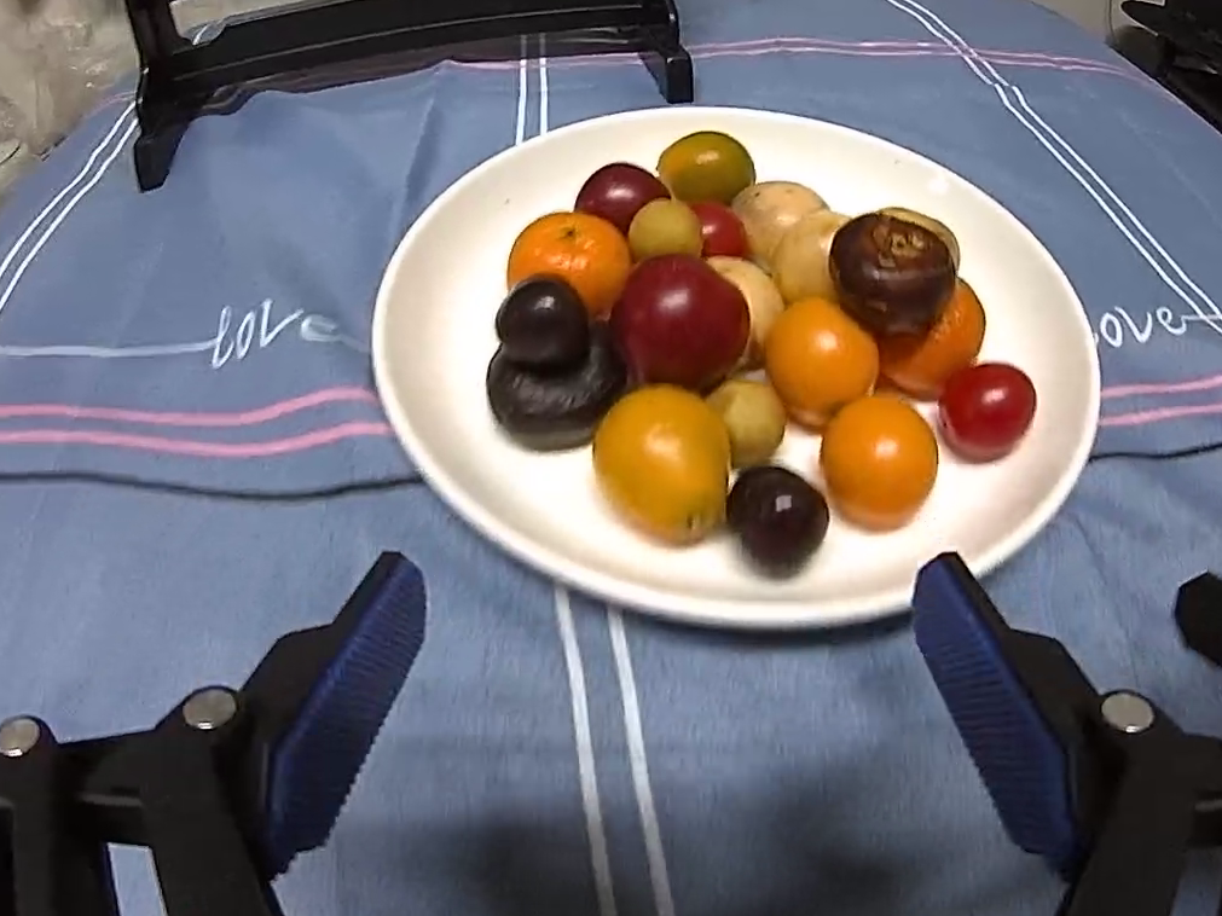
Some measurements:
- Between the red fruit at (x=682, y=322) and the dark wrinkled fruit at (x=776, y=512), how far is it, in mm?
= 60
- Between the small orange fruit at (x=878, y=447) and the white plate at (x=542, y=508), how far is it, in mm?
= 98
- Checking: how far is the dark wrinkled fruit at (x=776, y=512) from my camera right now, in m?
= 0.187
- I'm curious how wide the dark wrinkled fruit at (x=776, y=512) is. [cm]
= 2.8
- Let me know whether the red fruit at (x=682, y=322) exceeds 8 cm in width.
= no
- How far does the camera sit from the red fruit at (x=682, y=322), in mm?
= 209
